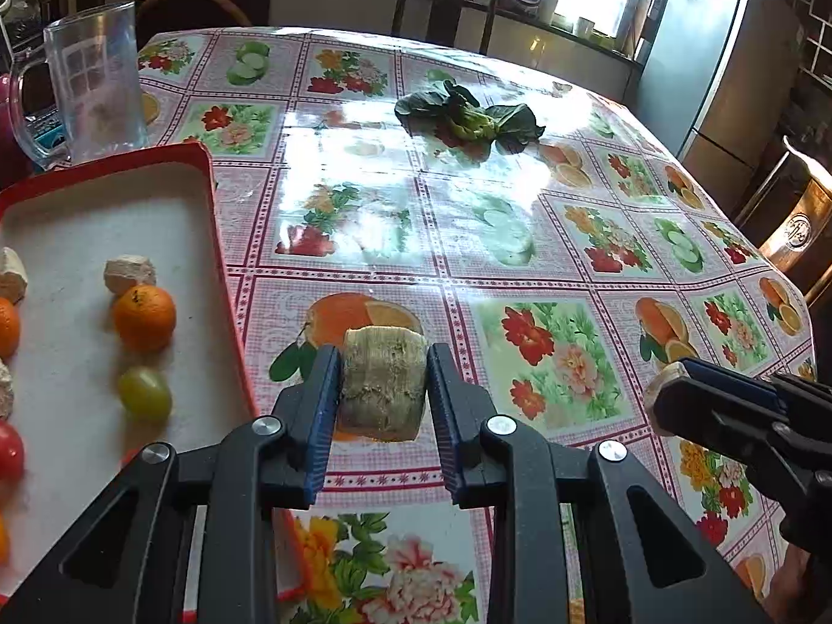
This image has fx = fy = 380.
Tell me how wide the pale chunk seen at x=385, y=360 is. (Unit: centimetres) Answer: Just about 2.5 centimetres.
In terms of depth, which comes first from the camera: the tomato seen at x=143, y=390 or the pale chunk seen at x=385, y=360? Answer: Closer: the pale chunk
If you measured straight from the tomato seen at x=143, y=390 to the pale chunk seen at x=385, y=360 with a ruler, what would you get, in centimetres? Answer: About 11.4 centimetres.
